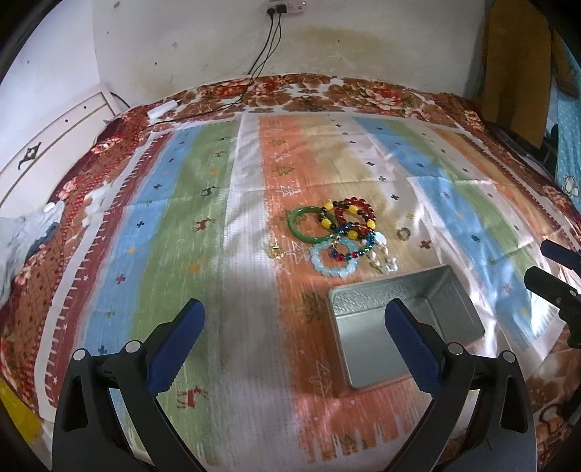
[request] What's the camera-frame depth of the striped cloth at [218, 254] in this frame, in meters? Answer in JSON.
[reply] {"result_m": 0.289}
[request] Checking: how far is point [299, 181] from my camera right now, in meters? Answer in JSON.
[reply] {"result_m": 0.407}
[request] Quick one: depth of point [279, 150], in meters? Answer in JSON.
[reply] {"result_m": 0.490}
